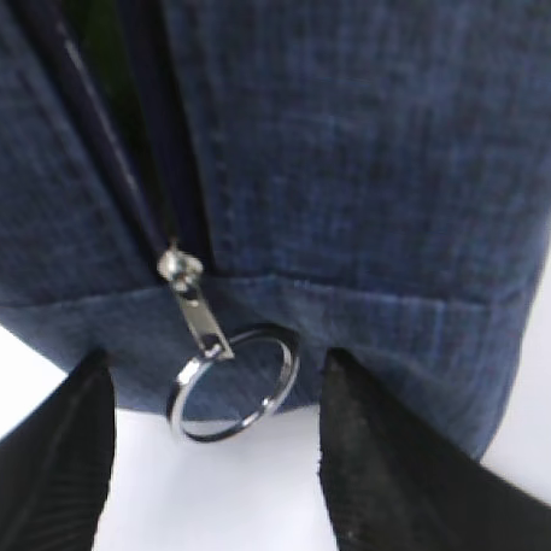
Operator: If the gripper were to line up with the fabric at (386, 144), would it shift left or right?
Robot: right
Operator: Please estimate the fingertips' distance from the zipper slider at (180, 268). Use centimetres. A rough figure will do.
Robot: 4
